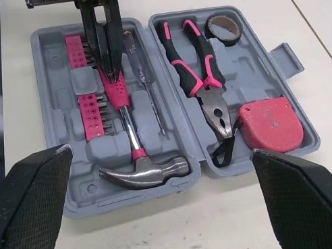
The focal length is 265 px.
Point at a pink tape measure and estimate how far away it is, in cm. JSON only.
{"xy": [271, 124], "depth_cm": 25.0}
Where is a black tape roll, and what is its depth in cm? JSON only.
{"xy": [224, 27], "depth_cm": 32.0}
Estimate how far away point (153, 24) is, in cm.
29.8
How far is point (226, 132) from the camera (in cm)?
24.5
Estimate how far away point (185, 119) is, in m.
0.245
